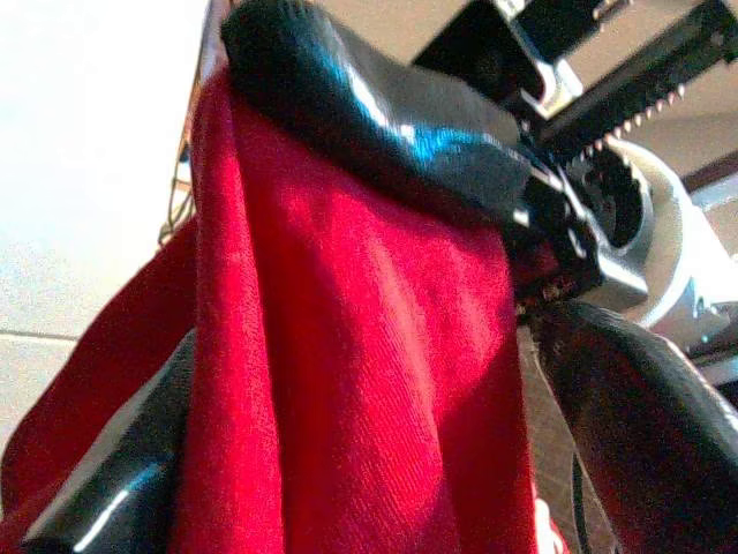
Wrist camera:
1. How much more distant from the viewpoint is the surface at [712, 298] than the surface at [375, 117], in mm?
Just about 77 millimeters.
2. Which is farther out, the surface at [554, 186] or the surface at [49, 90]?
It's the surface at [49, 90].
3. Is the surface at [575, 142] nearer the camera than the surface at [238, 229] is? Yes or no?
No
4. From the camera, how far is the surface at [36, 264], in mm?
Close to 290 millimeters.
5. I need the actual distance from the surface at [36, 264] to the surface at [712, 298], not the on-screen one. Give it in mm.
roughly 348 millimeters
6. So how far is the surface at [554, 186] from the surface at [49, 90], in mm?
Close to 306 millimeters.
